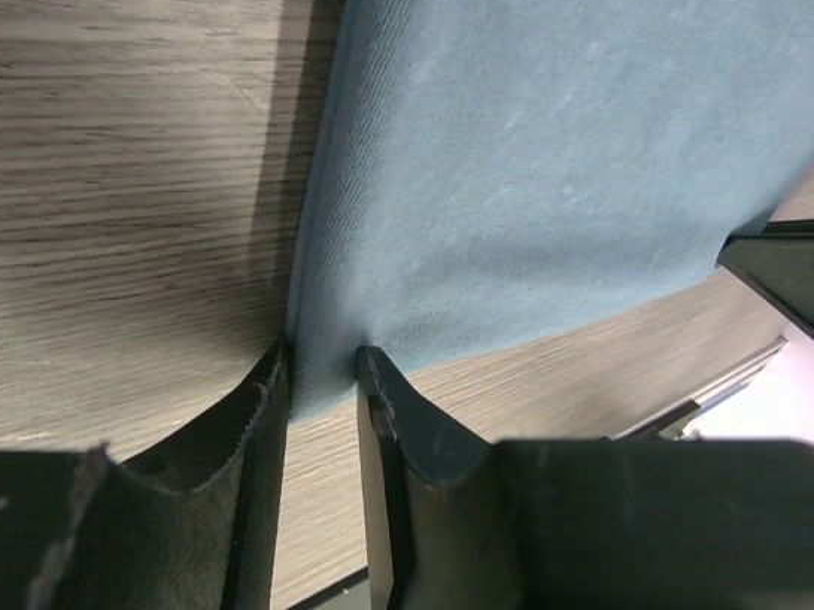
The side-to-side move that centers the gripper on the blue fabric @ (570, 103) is 6.1 centimetres right.
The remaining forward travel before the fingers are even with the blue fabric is 4.4 centimetres.
